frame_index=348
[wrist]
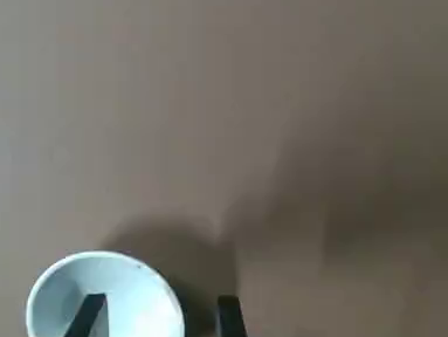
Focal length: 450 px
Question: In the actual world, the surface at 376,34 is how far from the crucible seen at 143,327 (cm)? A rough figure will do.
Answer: Approximately 15 cm.

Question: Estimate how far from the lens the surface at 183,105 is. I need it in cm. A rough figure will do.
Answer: Approximately 18 cm.

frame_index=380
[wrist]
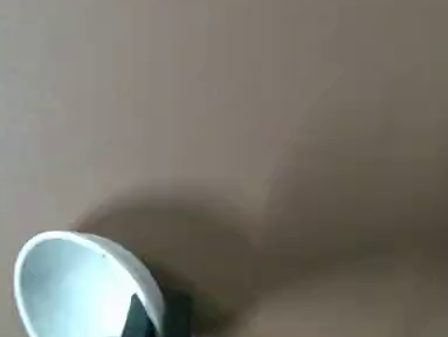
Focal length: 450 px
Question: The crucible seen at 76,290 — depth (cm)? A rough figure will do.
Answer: Approximately 17 cm.

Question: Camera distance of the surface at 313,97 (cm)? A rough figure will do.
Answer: Approximately 15 cm.

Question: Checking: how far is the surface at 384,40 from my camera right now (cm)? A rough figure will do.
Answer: Approximately 14 cm.

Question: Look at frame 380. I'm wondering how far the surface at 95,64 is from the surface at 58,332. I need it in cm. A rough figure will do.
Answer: Approximately 10 cm.

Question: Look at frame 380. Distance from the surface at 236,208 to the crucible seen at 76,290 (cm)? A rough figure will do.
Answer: Approximately 7 cm.

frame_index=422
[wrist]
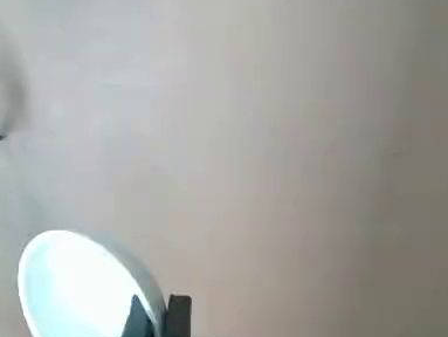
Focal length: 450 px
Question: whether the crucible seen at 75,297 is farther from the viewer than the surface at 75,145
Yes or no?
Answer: No.

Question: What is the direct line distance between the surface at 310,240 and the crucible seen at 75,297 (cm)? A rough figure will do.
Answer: Approximately 25 cm.

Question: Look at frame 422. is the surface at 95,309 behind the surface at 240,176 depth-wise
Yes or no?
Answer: No.

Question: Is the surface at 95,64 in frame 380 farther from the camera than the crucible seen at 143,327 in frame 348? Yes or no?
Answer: No.

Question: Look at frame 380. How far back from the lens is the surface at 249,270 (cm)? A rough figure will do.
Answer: Approximately 17 cm.

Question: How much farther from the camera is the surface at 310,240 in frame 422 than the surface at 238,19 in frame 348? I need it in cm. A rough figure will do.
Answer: 21 cm.

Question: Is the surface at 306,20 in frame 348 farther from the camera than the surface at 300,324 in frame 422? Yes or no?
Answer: No.

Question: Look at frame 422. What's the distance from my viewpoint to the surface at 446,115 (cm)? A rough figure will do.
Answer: Approximately 31 cm.

